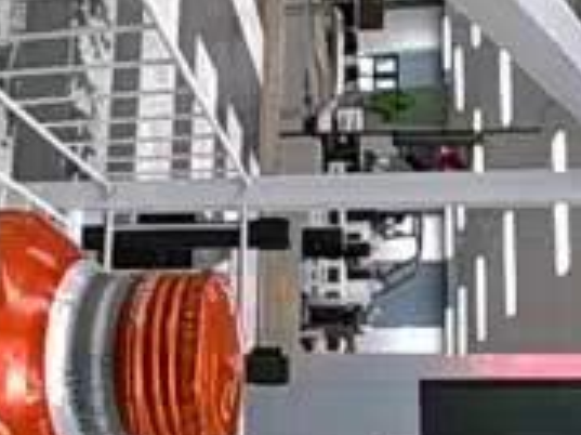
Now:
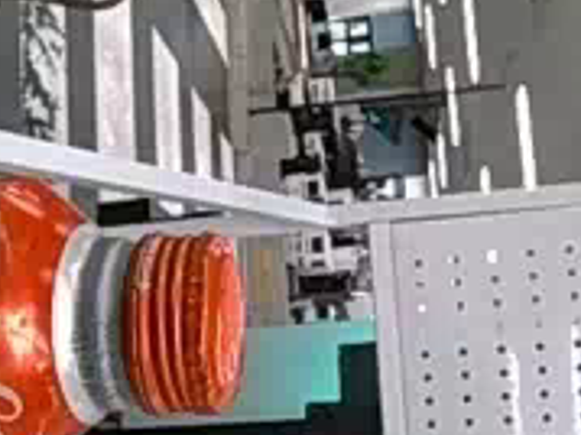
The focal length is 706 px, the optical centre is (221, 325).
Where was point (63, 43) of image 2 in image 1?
[112, 37]
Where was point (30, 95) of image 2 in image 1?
[77, 86]
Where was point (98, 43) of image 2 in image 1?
[146, 39]
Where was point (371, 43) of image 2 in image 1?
[397, 81]
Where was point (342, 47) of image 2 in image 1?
[368, 82]
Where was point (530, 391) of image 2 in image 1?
out of view
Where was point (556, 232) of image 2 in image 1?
out of view
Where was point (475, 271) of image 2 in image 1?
out of view
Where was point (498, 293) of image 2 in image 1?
out of view
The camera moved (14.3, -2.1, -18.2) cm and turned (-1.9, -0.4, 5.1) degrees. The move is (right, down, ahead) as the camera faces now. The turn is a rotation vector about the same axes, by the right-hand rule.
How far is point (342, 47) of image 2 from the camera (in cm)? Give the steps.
Match in image 1: (368, 82)
Lens distortion: small
Corrected for the turn = (368, 82) rotated by (1.9, 0.4, -5.1) degrees = (351, 43)
Parallax in x = 351 - 342 = 9 px, too small to triangulate
Estimated depth ≈ 912.4 cm
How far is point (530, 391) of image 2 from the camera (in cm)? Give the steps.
Match in image 1: out of view, so can't triangulate
Estimated depth ≈ 47.1 cm
